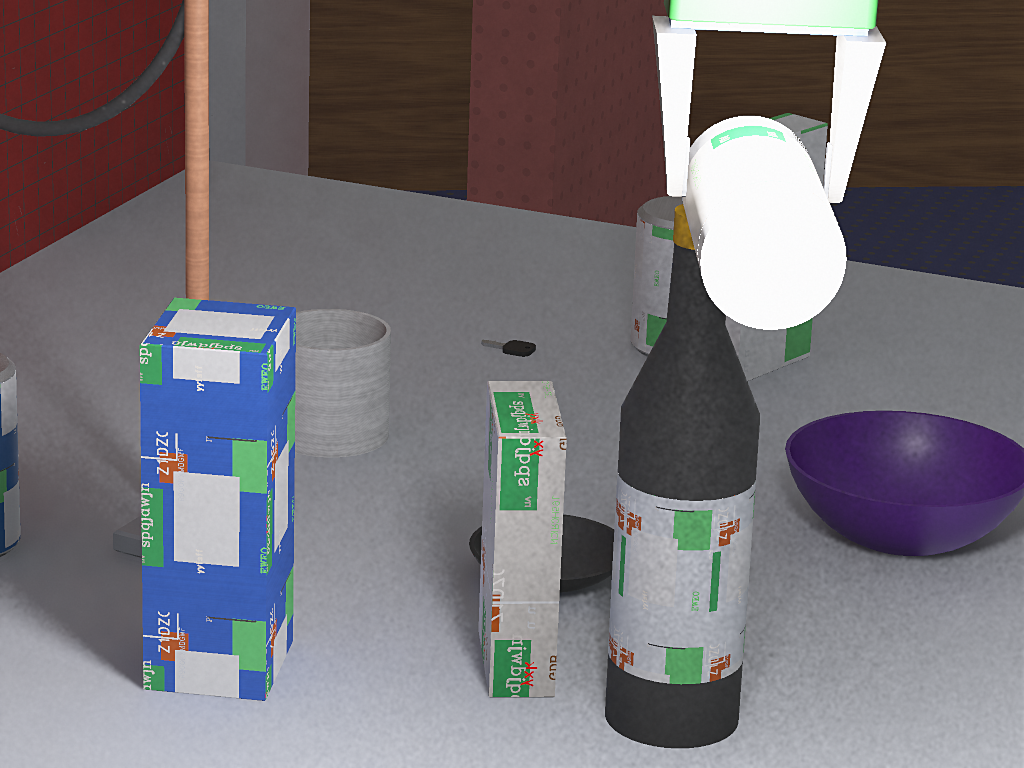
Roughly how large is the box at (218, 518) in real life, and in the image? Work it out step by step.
Real size ≈ 22.4 cm
Edge pixels: (218, 301), (218, 696)
Size in pixels = 696 − 301 = 395 px
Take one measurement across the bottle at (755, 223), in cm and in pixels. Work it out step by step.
Real size ≈ 6.1 cm
Edge pixels: (693, 241), (829, 203)
Size in pixels = √((829 − 693)² + (241 − 203)²) = 141 px
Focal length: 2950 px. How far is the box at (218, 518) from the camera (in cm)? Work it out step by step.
Depth = focal length × real size ÷ size in pixels = 2950 × 22.4 ÷ 395 = 167.3 cm
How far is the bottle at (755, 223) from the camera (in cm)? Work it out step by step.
Depth = focal length × real size ÷ size in pixels = 2950 × 6.1 ÷ 141 = 127.6 cm
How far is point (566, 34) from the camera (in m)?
3.97
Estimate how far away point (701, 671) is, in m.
1.62
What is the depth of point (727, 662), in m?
1.63
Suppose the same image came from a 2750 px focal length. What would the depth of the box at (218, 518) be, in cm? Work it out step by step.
Depth = focal length × real size ÷ size in pixels = 2750 × 22.4 ÷ 395 = 155.9 cm
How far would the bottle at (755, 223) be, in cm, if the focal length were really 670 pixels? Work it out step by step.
Depth = focal length × real size ÷ size in pixels = 670 × 6.1 ÷ 141 = 29.0 cm
